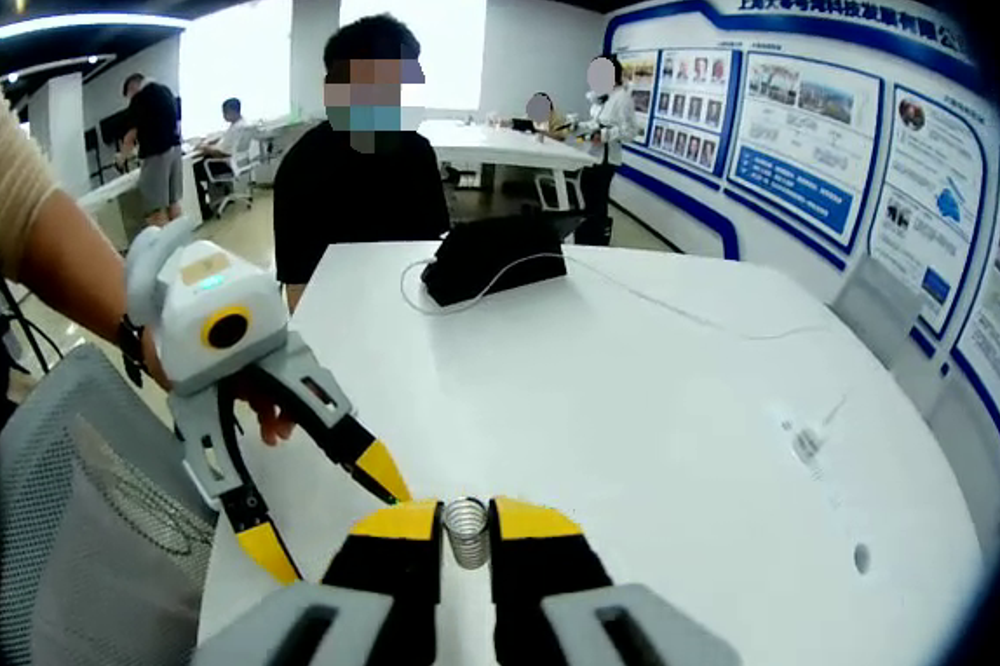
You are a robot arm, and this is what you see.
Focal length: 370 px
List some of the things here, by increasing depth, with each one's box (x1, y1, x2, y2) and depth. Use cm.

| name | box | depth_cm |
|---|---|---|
| white desk | [418, 120, 599, 209] | 190.4 |
| white office chair | [535, 171, 585, 211] | 207.7 |
| blue white poster board | [646, 49, 732, 174] | 225.8 |
| blue white poster board | [617, 51, 659, 145] | 280.9 |
| white office chair | [202, 129, 261, 216] | 295.2 |
| white desk | [188, 113, 303, 146] | 317.0 |

